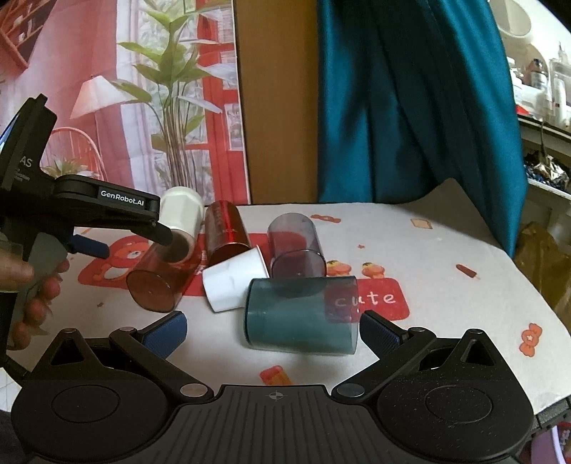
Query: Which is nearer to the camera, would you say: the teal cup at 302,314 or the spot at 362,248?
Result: the teal cup at 302,314
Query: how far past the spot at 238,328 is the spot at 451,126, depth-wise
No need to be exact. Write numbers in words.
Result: three inches
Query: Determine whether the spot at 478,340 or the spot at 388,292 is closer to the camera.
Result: the spot at 478,340
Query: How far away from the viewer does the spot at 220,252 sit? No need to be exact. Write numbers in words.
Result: twelve inches
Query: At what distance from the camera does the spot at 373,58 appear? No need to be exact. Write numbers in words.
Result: fifteen inches
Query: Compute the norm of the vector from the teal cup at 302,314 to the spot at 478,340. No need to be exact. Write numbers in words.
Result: six inches
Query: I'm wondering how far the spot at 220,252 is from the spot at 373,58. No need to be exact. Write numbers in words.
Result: seventeen inches
